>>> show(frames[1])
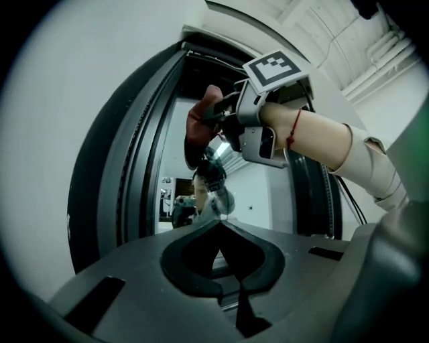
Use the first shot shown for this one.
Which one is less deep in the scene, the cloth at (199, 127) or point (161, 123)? cloth at (199, 127)
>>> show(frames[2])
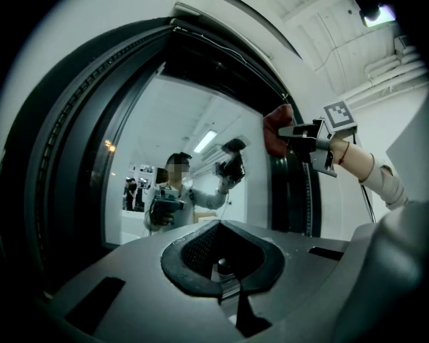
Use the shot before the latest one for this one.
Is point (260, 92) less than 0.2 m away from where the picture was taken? Yes
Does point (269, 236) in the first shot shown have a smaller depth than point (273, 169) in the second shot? Yes
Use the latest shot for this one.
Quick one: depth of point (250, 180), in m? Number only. 0.679
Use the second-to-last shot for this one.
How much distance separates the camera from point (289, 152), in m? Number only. 0.529
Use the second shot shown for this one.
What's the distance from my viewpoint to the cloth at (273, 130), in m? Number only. 0.248
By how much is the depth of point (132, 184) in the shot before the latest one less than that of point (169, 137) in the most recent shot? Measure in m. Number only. 2.511
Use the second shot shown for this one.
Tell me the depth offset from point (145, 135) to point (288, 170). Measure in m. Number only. -2.128
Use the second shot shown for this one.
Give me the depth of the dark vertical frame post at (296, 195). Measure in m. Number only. 0.367
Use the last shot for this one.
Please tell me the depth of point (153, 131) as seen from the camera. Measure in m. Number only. 2.399
